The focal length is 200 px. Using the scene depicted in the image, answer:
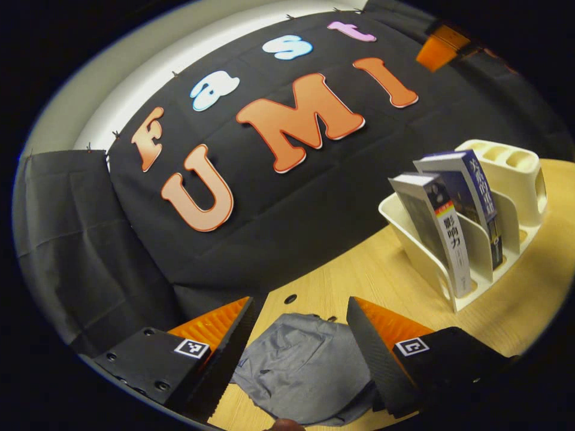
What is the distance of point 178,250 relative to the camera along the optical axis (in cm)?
80.0

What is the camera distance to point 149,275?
2.520ft

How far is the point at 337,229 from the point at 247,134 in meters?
0.51

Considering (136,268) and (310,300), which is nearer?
(310,300)

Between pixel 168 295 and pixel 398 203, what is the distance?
1.12 metres

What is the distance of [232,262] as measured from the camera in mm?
777

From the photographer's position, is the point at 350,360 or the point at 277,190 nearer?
the point at 350,360

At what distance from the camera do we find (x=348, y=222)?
2.218 feet

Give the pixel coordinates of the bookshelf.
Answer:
(507,180)

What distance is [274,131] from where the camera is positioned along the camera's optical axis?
592 mm

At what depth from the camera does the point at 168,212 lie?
76.0 centimetres

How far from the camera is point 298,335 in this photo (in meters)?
0.37

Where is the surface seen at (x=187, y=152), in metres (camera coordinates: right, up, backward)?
(-0.413, 0.294, -0.670)

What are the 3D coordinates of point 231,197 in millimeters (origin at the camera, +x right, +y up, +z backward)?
(-208, 77, -687)

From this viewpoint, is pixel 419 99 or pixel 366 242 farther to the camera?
pixel 366 242

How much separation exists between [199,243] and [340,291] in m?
0.62

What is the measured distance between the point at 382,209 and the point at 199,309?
1010 mm

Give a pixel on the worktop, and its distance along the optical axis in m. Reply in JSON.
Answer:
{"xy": [371, 275], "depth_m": 0.491}

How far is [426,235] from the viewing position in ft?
0.94
